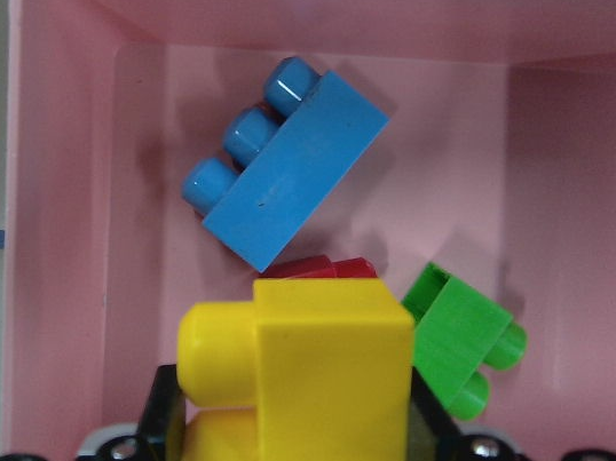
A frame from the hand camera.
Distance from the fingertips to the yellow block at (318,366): 4.1cm.
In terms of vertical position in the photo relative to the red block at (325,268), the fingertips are further down.
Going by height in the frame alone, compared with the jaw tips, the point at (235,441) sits lower.
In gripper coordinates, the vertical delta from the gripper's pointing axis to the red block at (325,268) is 1.1cm up.
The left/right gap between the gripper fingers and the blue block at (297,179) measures 0.8cm to the right.
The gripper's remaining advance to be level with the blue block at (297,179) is 9.7cm.
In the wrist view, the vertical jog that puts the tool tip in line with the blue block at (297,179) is 5.5cm up.
